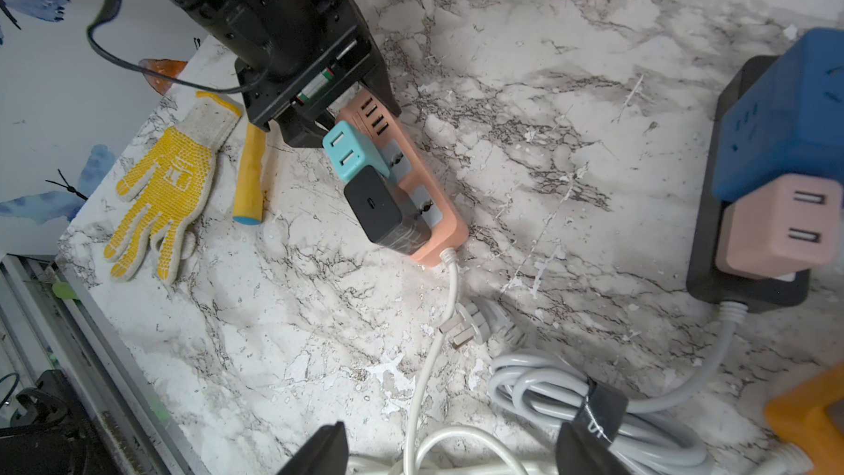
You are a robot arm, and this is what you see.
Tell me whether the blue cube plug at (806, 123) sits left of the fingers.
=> No
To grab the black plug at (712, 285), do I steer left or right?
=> right
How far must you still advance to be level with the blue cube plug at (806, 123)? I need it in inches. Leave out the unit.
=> 3.8
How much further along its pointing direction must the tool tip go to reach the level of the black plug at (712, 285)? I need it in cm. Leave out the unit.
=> 10.9
